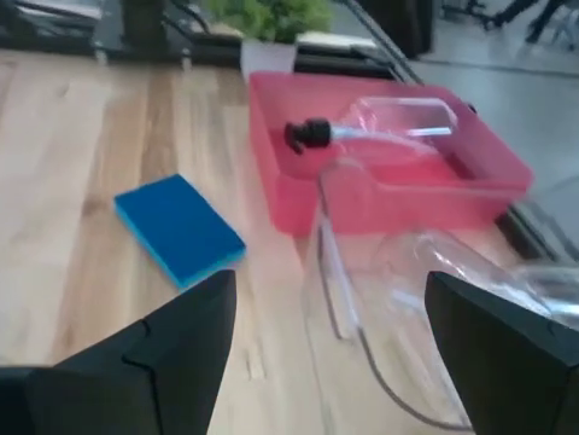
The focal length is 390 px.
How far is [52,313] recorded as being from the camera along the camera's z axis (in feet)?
0.891

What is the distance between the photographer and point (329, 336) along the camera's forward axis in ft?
0.984

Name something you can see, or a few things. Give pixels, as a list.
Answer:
- clear black-capped bottle (384, 121)

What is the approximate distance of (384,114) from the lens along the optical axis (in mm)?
492

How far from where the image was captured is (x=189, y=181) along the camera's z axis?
1.273 ft

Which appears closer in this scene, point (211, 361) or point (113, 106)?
point (211, 361)

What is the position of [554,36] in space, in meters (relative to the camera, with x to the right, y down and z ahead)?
(3.059, -2.082, 4.435)

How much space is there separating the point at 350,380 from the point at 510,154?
0.951ft

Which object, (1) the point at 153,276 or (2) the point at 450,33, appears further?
(2) the point at 450,33

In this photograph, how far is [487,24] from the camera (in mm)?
4472

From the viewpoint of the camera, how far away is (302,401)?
0.849ft

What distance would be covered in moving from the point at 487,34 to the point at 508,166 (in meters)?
4.681

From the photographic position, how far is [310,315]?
0.308m

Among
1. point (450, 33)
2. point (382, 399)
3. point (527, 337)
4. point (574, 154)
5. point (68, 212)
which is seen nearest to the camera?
point (527, 337)

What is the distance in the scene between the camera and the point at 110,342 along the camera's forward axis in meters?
0.066

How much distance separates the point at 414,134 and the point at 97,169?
0.378 m

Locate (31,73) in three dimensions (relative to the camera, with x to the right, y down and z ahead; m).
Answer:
(-0.311, -0.174, 0.474)

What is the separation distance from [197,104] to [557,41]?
5408mm
